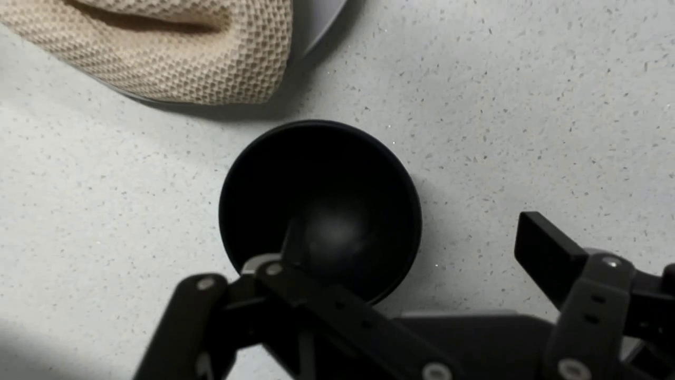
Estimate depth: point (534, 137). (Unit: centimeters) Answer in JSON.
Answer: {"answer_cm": 26.1}
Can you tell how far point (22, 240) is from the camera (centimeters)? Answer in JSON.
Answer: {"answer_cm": 32.6}
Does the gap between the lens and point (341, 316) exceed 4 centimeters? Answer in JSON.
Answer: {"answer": true}
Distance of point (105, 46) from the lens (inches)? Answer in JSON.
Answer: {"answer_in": 9.7}
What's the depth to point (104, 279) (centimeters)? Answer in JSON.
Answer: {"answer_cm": 32.5}
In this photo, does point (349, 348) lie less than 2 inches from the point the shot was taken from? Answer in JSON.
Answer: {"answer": false}
